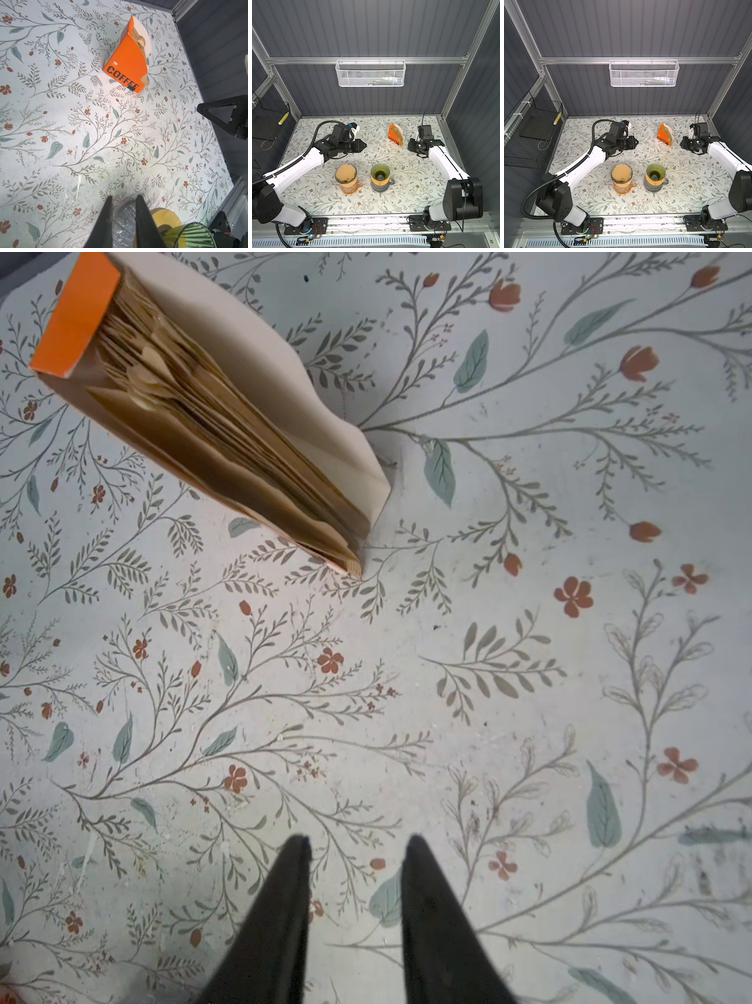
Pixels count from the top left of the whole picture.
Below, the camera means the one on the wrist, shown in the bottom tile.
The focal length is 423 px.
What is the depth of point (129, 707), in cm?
28.5
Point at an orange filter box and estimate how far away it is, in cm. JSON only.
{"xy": [218, 415], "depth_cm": 17.3}
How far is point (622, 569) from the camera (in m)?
0.193
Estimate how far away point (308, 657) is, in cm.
24.3
